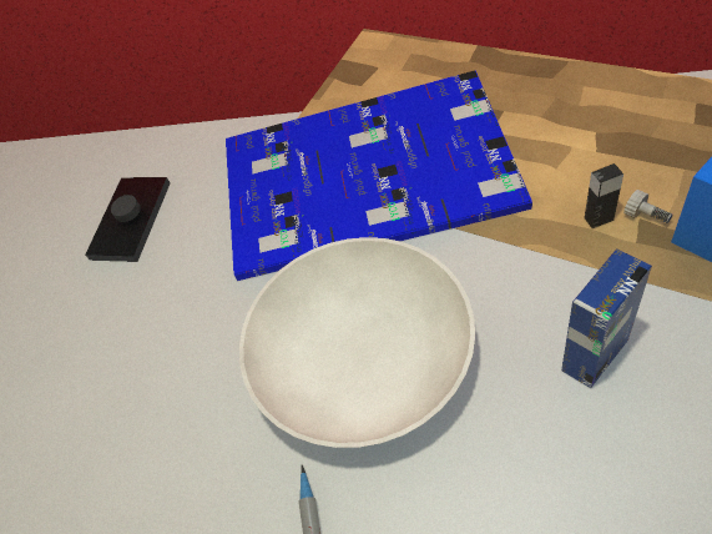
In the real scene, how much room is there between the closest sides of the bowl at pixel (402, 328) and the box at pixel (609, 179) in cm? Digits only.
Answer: 11.5
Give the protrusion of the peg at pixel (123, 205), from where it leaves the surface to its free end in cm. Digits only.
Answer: 0.9
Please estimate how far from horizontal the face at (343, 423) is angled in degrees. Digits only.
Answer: 35
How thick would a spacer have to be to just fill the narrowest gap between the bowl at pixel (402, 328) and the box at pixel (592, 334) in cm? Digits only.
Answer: 5.3
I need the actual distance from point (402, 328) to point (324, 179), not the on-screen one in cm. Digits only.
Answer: 16.2
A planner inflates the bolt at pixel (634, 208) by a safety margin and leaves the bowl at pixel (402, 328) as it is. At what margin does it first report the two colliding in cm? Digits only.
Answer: 14.1
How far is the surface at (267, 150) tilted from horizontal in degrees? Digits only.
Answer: 0
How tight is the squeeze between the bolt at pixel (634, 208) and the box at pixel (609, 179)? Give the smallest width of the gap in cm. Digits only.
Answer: 0.6
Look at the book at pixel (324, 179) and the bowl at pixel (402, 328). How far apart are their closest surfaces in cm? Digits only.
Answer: 3.0
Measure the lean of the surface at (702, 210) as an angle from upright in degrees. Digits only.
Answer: 0
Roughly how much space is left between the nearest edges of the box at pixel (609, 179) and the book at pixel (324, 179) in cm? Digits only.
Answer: 3.8
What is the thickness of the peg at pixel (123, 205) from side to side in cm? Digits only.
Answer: 2.5
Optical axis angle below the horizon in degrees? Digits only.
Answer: 53
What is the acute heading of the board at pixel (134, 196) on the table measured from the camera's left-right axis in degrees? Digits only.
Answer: 80
